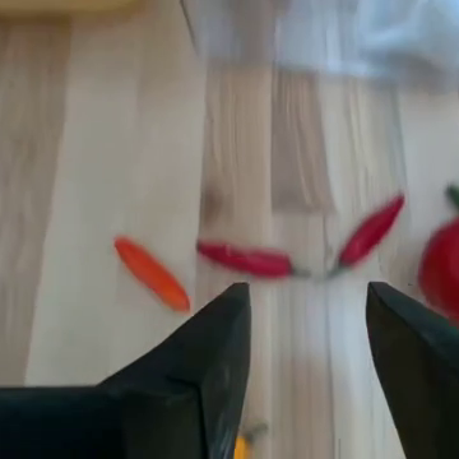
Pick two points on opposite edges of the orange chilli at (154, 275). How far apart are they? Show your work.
True size: about 5.8 cm
Opposite edges: (115, 240), (189, 307)
Size in pixels = sqrt((189 - 115)^2 + (307 - 240)^2) = 100 px
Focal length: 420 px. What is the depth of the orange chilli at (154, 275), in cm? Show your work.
Distance = focal length * true size / size in pixels = 420 * 5.8 / 100 = 24.4 cm
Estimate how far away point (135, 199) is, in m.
0.249
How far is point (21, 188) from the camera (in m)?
0.245
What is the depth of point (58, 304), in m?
0.229
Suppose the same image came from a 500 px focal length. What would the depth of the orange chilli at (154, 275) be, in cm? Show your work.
Distance = focal length * true size / size in pixels = 500 * 5.8 / 100 = 29.0 cm
